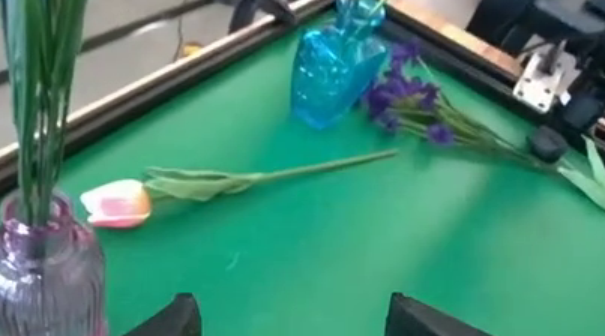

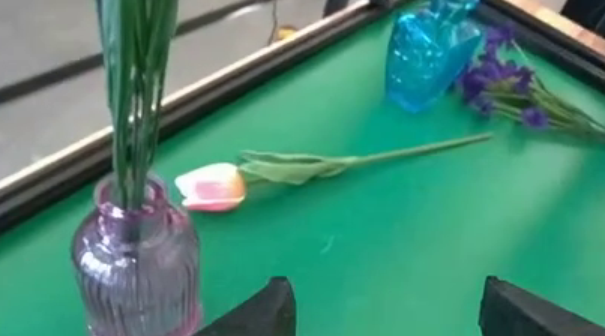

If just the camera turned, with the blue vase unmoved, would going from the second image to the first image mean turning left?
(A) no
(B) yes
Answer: A
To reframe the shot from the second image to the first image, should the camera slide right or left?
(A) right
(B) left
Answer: A
